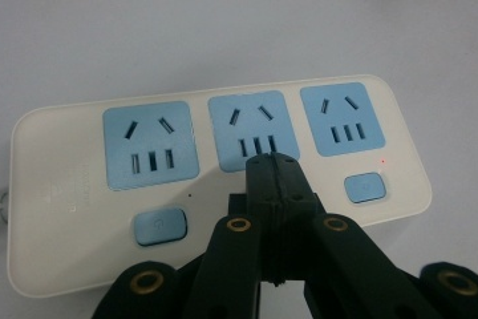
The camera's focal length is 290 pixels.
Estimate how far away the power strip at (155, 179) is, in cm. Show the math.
Physical span ≈ 16.4 cm
Endpoints: (10, 210), (405, 126)
Apparent span = √((405 - 10)² + (210 - 126)²) = 404 px
Distance = focal length × physical span / apparent span = 290 × 16.4 / 404 = 11.8 cm
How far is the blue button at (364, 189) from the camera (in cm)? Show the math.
Physical span ≈ 1.1 cm
Endpoints: (362, 175), (367, 200)
Apparent span = √((367 - 362)² + (200 - 175)²) = 25 px
Distance = focal length × physical span / apparent span = 290 × 1.1 / 25 = 12.8 cm
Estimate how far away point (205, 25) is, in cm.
17.4
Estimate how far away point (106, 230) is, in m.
0.10
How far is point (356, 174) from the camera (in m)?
0.12
